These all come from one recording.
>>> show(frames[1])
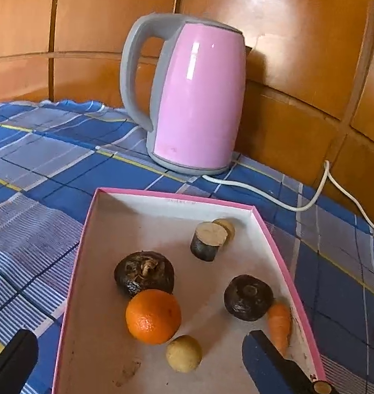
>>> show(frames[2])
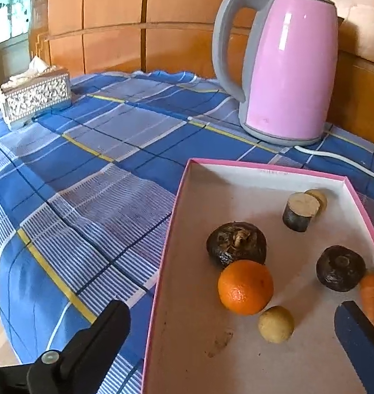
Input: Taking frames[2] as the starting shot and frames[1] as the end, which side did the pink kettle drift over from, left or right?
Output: right
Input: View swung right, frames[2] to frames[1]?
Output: yes
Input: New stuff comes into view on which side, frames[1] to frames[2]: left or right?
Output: left
